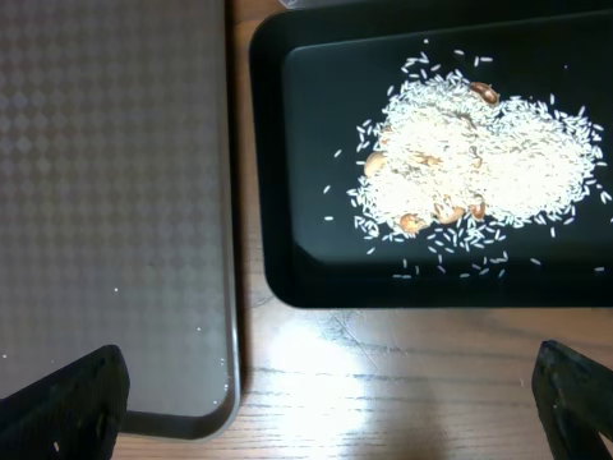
The vector from the black tray @ <302, 274> to the spot at <115, 70> has a length of 21.0 centimetres.
In camera coordinates, the black tray @ <302, 274> has a depth of 30.7 centimetres.
The straight-line distance between the spot at <70, 176> and the spot at <15, 408> is 31.3 centimetres.
From the spot at <116, 178> to the spot at <222, 49> it is 13.0 centimetres.
